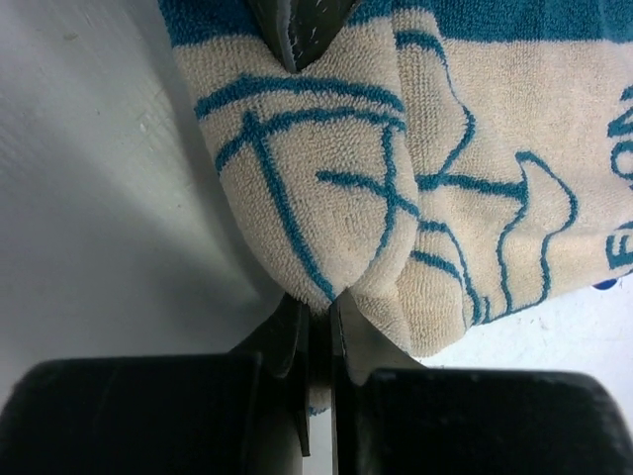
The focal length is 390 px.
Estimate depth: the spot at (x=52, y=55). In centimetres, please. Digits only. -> 10.4
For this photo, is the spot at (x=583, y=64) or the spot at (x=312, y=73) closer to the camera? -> spot at (x=312, y=73)
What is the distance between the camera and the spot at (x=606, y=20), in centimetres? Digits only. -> 16.2
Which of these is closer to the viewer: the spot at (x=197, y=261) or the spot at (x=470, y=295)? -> spot at (x=197, y=261)
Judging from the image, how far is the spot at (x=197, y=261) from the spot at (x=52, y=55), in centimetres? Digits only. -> 7.1
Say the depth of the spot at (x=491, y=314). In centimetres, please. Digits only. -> 17.6
